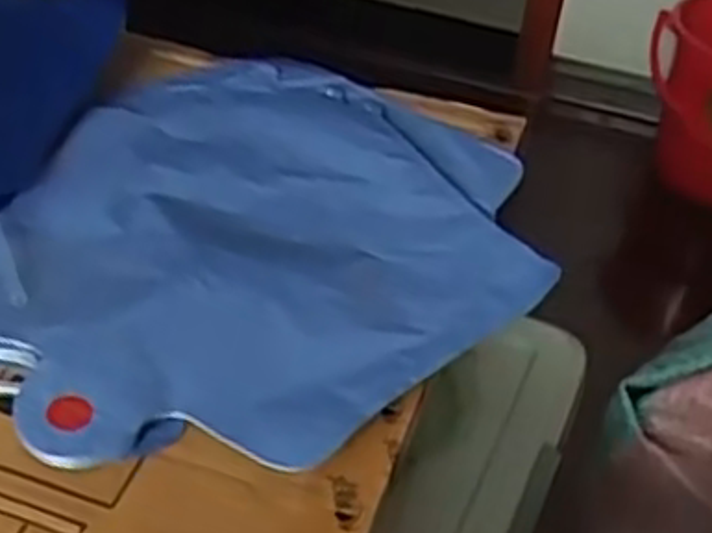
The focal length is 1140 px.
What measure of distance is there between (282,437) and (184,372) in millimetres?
43

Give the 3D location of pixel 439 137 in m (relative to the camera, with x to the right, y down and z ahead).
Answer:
(0.042, -0.065, 0.576)

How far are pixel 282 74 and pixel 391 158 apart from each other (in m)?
0.098

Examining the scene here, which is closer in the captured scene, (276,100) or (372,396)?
(372,396)

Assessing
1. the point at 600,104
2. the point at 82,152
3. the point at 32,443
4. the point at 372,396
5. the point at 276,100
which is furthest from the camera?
the point at 600,104

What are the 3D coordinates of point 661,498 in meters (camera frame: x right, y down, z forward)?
(0.167, 0.127, 0.640)

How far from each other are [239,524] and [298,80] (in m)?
0.302

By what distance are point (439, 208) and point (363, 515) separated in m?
0.181

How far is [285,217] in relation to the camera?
0.503 m

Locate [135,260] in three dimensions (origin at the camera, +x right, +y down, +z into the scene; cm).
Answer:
(-8.9, -0.3, 45.3)

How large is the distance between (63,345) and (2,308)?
0.109ft

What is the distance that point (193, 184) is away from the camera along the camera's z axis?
0.515m

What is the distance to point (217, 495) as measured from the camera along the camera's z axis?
1.248 feet

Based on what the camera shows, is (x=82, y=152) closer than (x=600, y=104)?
Yes

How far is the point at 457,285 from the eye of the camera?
472mm

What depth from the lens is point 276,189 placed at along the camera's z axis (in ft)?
1.717

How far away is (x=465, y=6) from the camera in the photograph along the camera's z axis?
2896 mm

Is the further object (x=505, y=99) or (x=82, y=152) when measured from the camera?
(x=505, y=99)

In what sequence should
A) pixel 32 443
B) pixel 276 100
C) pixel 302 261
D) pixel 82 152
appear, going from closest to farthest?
pixel 32 443 < pixel 302 261 < pixel 82 152 < pixel 276 100

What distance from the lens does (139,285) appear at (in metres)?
0.439

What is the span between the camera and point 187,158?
533mm

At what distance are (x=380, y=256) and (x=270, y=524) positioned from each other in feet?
0.488

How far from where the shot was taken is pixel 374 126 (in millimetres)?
575
